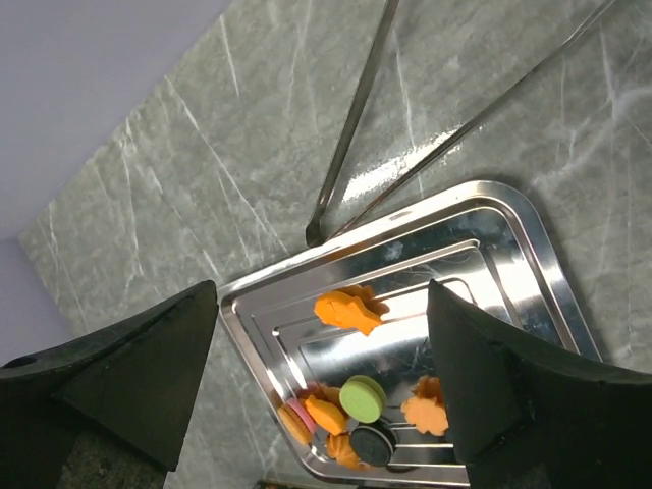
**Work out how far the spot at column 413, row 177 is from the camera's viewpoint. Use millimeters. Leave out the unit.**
292

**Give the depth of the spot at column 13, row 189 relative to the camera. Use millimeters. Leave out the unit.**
495

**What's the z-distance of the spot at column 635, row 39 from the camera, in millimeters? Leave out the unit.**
205

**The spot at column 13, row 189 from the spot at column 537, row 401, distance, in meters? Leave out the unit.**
0.617

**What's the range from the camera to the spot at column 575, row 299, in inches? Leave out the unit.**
10.1

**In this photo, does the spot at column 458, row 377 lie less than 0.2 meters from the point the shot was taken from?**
Yes

